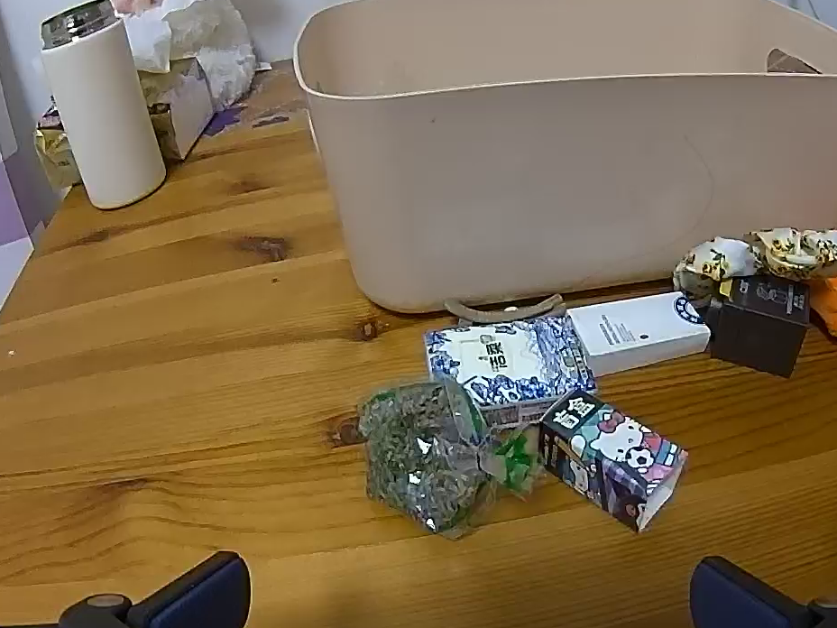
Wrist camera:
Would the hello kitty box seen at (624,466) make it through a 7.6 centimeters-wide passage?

yep

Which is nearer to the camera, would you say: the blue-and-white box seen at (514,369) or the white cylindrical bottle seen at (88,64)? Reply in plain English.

The closer one is the blue-and-white box.

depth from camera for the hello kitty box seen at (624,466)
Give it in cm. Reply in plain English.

Looks like 22.3 centimeters.

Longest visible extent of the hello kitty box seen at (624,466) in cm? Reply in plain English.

Roughly 5.2 centimeters.

